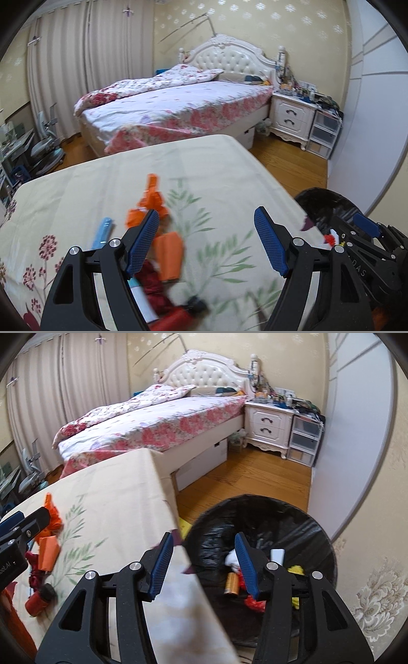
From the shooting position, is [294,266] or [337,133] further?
[337,133]

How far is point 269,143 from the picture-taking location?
1.680 meters

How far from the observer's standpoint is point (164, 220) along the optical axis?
0.212 m

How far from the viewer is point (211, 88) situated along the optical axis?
1216 millimetres

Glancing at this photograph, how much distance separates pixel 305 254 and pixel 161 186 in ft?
0.802

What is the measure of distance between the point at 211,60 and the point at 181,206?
8.347ft

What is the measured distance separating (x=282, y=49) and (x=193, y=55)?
60.65 inches

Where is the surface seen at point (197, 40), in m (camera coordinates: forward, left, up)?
(2.014, 0.153, 2.289)

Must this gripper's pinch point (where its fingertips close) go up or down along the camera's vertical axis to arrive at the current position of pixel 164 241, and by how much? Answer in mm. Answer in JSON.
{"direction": "down", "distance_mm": 46}

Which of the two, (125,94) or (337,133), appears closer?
(125,94)

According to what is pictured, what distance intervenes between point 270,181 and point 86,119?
1.239 meters

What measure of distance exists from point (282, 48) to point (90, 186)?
7.482 ft

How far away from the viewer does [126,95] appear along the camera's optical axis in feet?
3.507

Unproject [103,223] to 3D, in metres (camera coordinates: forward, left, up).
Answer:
(0.185, 0.152, -0.078)

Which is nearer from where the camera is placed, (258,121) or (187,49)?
(258,121)

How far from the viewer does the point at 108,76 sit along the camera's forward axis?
1.950m

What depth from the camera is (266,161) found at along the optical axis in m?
1.416

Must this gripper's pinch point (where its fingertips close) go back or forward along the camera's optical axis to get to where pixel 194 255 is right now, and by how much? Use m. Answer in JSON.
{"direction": "forward", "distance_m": 0.040}

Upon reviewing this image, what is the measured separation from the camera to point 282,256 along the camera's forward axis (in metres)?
0.066

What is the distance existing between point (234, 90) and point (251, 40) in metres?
1.266

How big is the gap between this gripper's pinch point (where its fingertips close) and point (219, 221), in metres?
0.089

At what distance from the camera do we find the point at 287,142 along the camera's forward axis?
1725mm

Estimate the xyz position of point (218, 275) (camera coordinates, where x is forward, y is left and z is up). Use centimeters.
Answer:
(15.0, -1.4, -11.9)

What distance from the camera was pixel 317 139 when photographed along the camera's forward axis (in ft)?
4.744

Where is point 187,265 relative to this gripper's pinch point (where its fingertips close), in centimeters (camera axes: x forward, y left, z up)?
(2.9, 2.2, -7.7)

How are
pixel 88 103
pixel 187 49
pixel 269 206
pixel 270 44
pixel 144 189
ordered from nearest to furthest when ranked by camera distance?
pixel 269 206
pixel 144 189
pixel 88 103
pixel 270 44
pixel 187 49

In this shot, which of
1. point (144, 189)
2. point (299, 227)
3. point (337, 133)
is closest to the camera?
point (299, 227)
